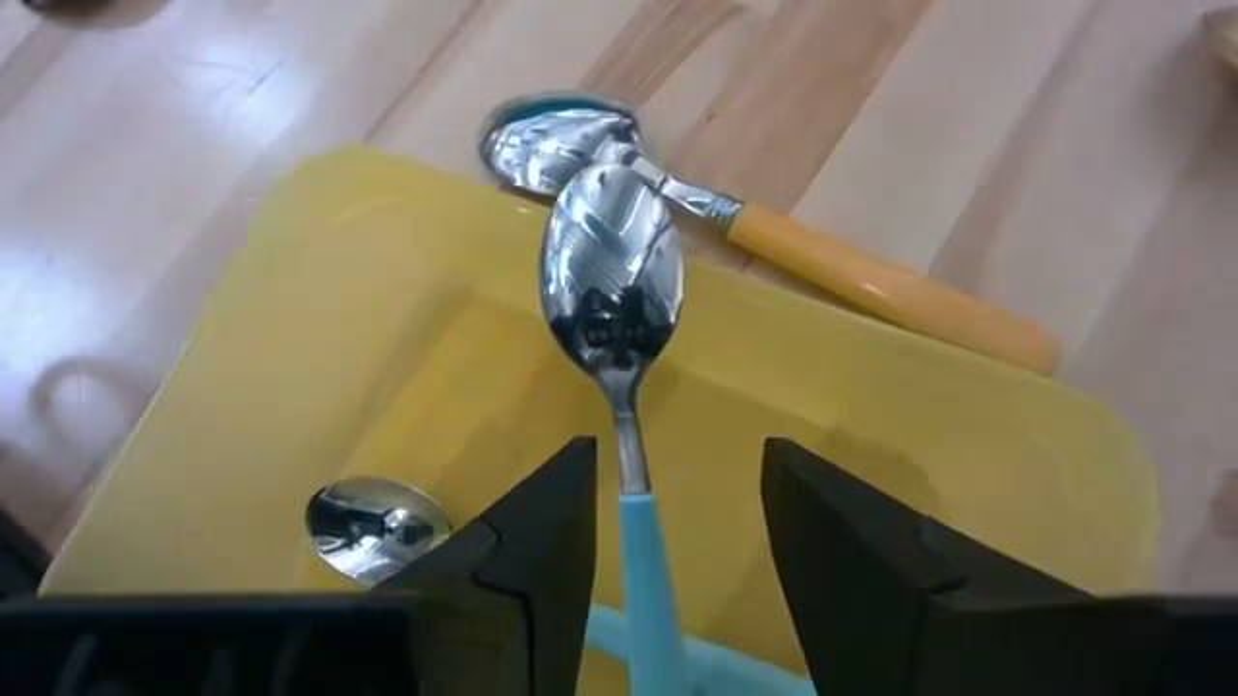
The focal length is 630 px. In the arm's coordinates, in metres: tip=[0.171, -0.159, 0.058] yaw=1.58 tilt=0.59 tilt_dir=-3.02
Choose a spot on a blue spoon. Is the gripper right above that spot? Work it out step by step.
Blue spoon: at (618, 308)
Going straight down, the gripper lands at: (681, 480)
Error right in the picture ≈ -0.012 m
Error up in the picture ≈ 0.029 m
Picture right, in the arm's axes = (cos(yaw), sin(yaw)) = (cos(1.58), sin(1.58)) = (-0.009, 1.000)
Picture up, in the arm's axes = (-sin(yaw), cos(yaw)) = (-1.000, -0.009)
Move = error right × picture right + error up × picture up = -0.012 × (-0.009, 1.000) + 0.029 × (-1.000, -0.009) = (-0.029, -0.012) m
Target = tip + move = (0.171, -0.159) + (-0.029, -0.012) = (0.142, -0.171) m
Length of the move = √((-0.029)² + (-0.012)²) = 0.031 m
Lined up (within 0.02 m)? 0.031 ≥ 0.02, so no
